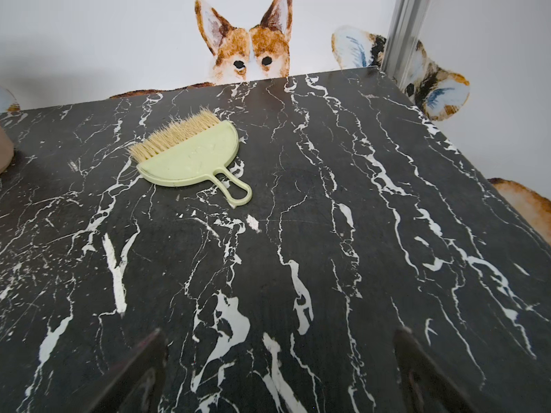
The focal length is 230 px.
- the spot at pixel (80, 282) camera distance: 191 mm
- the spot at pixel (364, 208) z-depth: 214 mm
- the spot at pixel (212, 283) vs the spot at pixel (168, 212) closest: the spot at pixel (212, 283)
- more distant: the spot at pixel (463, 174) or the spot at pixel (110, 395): the spot at pixel (463, 174)
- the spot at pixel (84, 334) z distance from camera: 167 mm
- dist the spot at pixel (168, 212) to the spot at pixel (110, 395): 179 mm
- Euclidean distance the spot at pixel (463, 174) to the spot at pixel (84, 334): 354 mm
